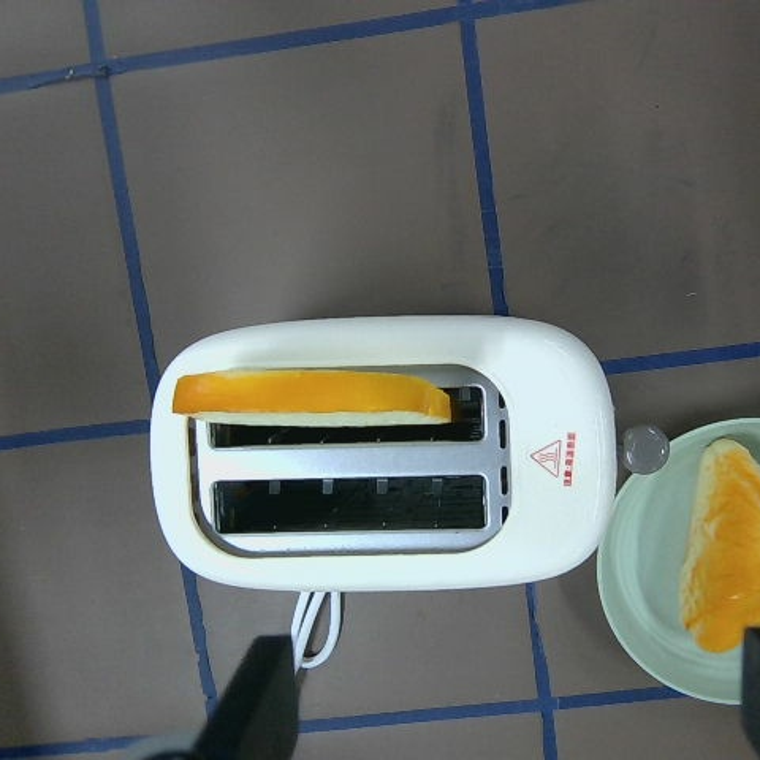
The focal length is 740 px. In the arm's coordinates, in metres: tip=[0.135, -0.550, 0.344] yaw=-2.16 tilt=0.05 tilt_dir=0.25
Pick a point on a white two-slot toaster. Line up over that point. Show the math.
White two-slot toaster: at (496, 497)
Where the gripper would land: (501, 472)
Error right in the image ~ -0.003 m
Error up in the image ~ -0.012 m
Image right, in the arm's axes = (cos(yaw), sin(yaw)) = (cos(-2.16), sin(-2.16)) = (-0.556, -0.831)
Image up, in the arm's axes = (-sin(yaw), cos(yaw)) = (0.831, -0.556)
Move = error right * image right + error up * image up = -0.003 * (-0.556, -0.831) + (-0.012) * (0.831, -0.556) = (-0.008, 0.009) m
Target = tip + move = (0.135, -0.550) + (-0.008, 0.009) = (0.127, -0.541) m
Distance to move = sqrt((-0.008)**2 + 0.009**2) = 0.012 m
Already lined up (within 0.02 m)? 0.012 < 0.02, so yes
